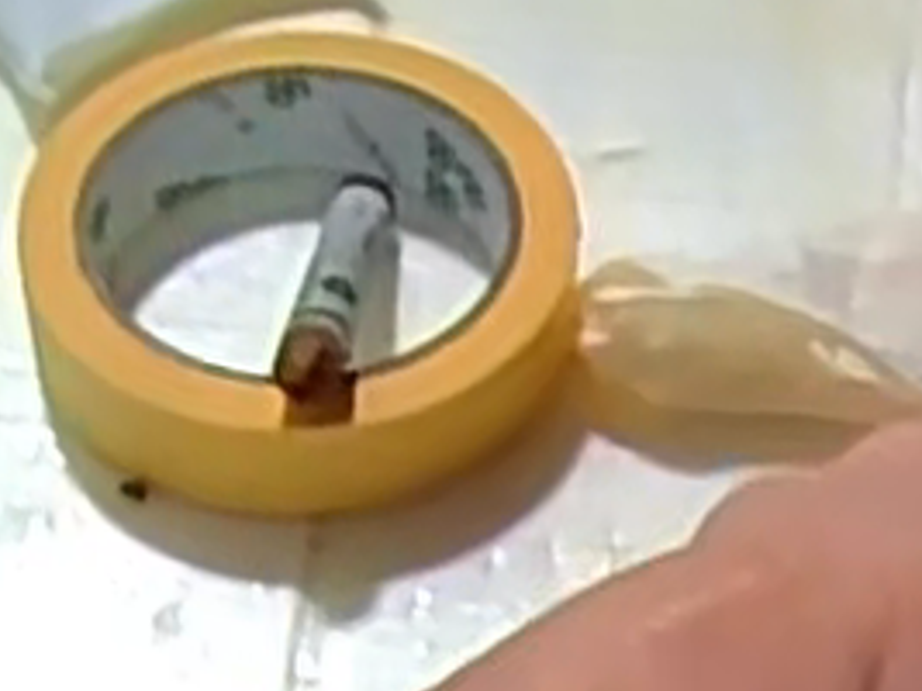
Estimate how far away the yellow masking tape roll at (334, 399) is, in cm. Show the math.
Endpoints: (17, 269), (581, 269)
Real size ≈ 10.3 cm
Size in pixels = 581 - 17 = 564 px
Focal length ≈ 2420 px
Distance from the camera = focal length × real size / size in pixels = 2420 × 10.3 / 564 = 44.2 cm
